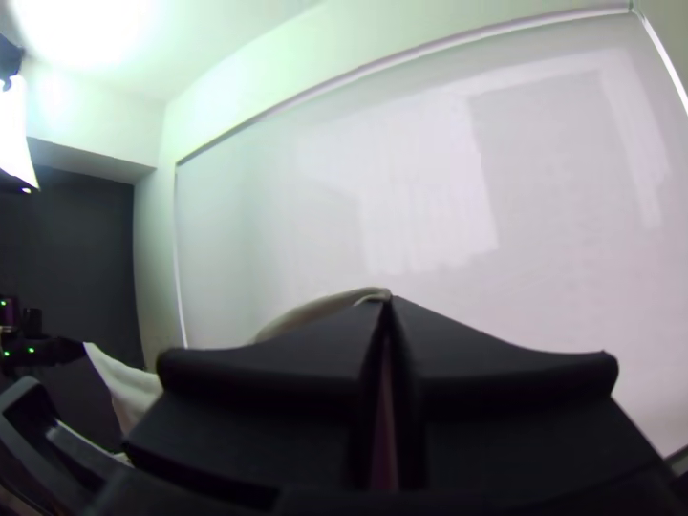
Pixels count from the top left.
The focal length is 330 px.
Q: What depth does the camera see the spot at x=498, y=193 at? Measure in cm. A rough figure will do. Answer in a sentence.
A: In this image, the depth of the spot at x=498, y=193 is roughly 69 centimeters.
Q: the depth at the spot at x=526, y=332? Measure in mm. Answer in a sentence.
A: The distance from the camera to the spot at x=526, y=332 is 653 millimeters.
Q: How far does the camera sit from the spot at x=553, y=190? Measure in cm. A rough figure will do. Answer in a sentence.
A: The camera sees the spot at x=553, y=190 at a depth of 62 centimeters.
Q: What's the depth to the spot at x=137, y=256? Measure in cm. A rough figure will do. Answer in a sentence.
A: In camera coordinates, the spot at x=137, y=256 has a depth of 162 centimeters.
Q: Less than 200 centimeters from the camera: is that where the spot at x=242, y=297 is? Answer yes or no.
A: Yes.
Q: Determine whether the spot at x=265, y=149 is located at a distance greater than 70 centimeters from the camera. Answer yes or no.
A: Yes.
